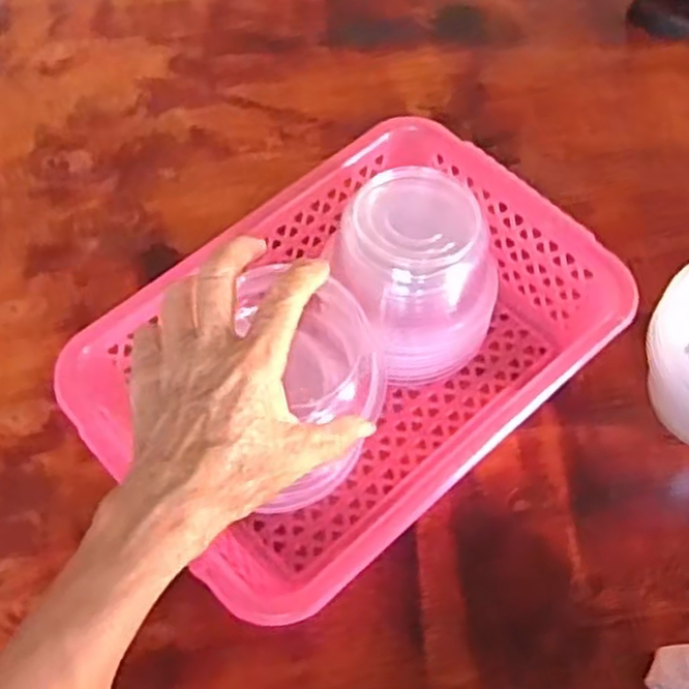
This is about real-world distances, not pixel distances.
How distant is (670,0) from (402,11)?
0.235m

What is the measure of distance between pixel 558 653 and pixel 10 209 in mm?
513

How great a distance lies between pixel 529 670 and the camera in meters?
0.444

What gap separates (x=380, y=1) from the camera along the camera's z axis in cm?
72.0

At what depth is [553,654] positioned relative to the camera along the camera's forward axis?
0.447 metres

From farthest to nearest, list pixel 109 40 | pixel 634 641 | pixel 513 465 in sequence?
pixel 109 40 > pixel 513 465 > pixel 634 641

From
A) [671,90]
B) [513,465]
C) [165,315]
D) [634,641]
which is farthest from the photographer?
[671,90]

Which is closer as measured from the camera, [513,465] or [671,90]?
[513,465]

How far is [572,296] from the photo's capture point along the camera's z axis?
0.514m

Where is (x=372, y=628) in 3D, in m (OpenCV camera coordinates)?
(0.017, 0.167, 0.454)

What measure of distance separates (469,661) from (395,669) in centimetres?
4.3

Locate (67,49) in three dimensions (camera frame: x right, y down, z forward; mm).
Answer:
(-243, -259, 721)

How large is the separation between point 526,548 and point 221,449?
8.93 inches

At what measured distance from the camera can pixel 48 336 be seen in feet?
1.879

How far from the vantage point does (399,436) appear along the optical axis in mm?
514

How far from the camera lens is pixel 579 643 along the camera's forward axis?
0.448 metres

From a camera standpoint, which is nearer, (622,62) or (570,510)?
(570,510)

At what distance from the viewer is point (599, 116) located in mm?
634

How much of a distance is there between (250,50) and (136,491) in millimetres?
482

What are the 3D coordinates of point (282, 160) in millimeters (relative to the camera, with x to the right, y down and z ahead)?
(-49, -147, 646)

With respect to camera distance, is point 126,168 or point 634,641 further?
point 126,168

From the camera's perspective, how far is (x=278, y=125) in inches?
26.02

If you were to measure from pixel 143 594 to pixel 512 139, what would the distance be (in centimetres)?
45.8
